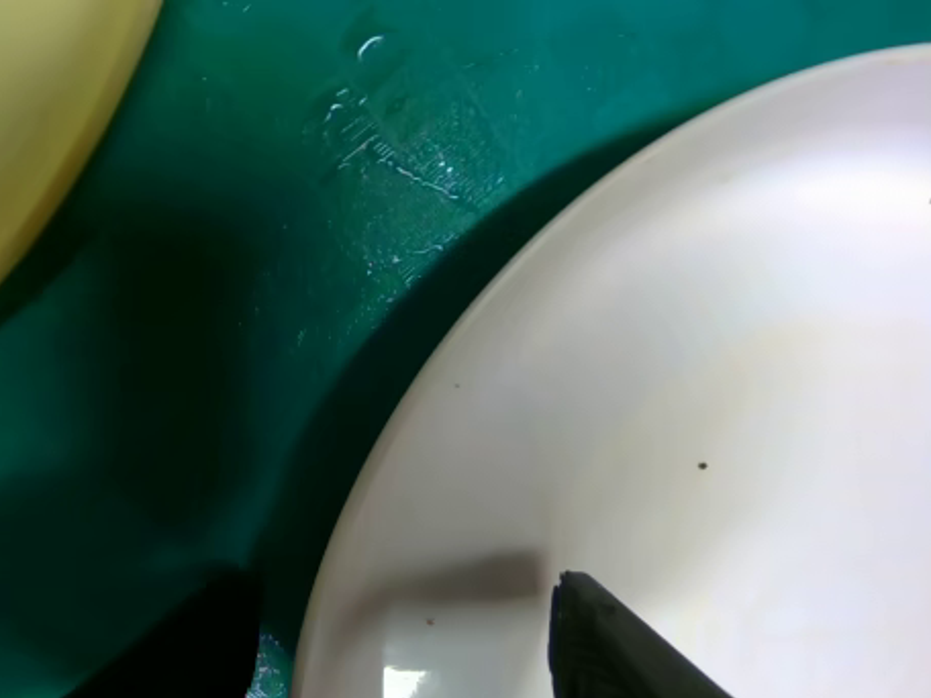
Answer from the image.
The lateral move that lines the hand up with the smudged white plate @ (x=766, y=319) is two inches right.
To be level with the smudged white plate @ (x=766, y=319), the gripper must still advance one inch.
